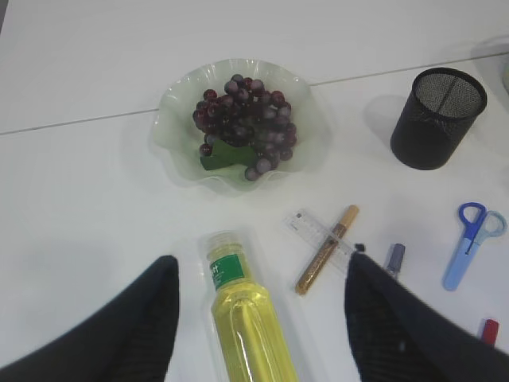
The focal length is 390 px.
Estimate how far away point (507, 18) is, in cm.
67.8
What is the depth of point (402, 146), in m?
0.510
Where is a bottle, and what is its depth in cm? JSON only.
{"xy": [253, 345], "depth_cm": 36.4}
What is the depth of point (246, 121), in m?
0.527
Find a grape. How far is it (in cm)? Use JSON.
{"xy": [205, 149], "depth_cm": 50.1}
